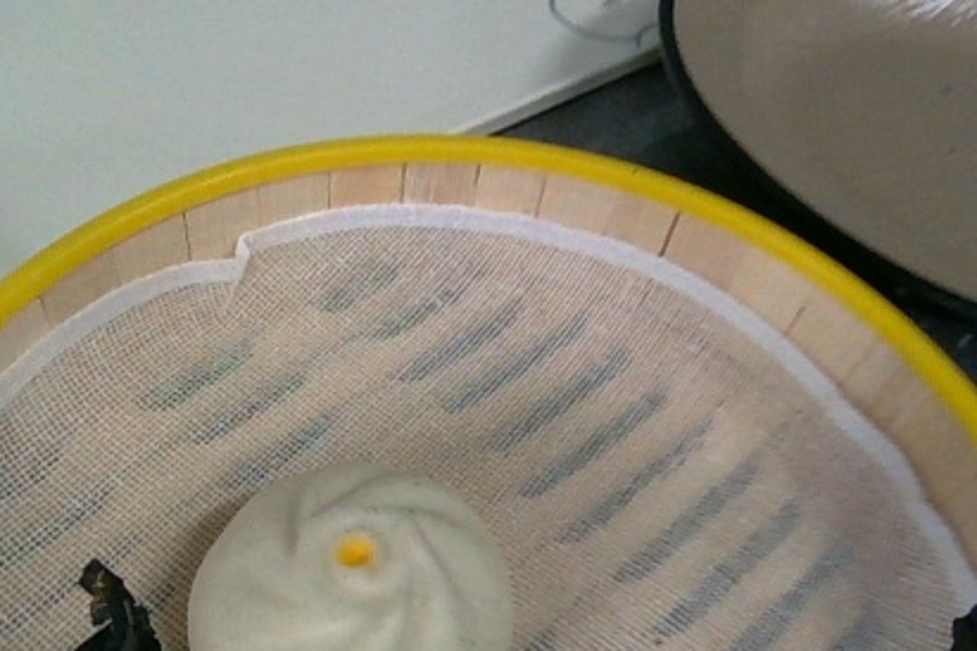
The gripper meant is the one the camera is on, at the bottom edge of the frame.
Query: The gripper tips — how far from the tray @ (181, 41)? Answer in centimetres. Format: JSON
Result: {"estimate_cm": 30.4}
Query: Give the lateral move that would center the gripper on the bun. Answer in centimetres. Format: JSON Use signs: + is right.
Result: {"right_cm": -2.7}
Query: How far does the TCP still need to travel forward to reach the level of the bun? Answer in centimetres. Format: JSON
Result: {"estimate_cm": 4.0}
